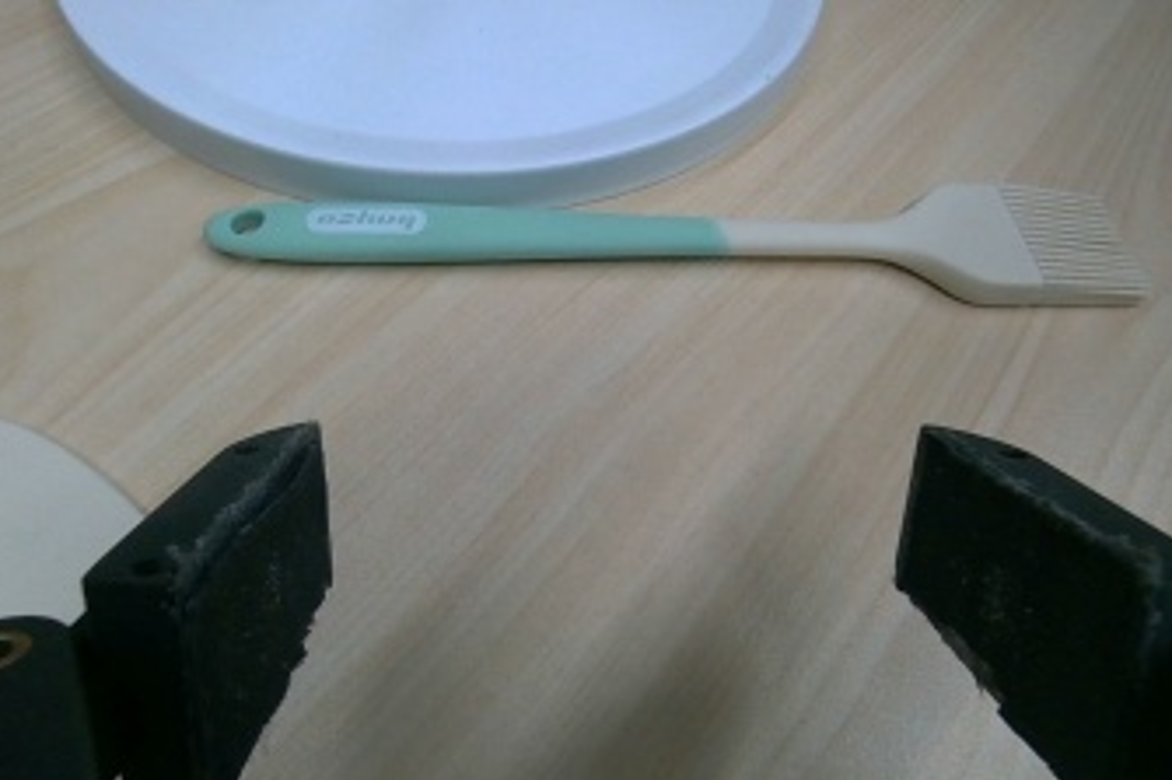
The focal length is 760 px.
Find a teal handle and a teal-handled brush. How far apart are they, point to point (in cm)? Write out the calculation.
Teal handle: at (372, 236), depth ≈ 15.6 cm
Teal-handled brush: at (1009, 246), depth ≈ 16.6 cm
Difference across the image ≈ 13.7 cm
Depth difference = 16.6 − 15.6 = 1.0 cm
Distance = √(difference across the image² + depth difference²) = √(13.7² + 1.0²) = 13.7 cm
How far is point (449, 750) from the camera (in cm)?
11.6
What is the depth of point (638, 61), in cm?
18.7
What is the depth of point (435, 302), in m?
0.158
